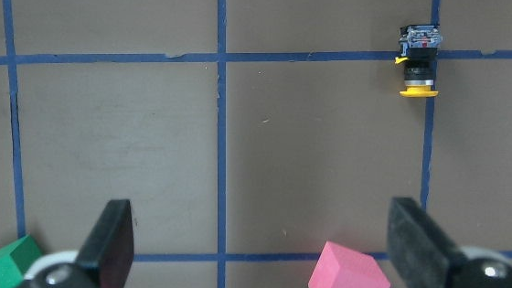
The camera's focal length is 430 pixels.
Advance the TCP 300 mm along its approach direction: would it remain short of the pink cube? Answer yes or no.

no

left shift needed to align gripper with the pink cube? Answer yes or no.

no

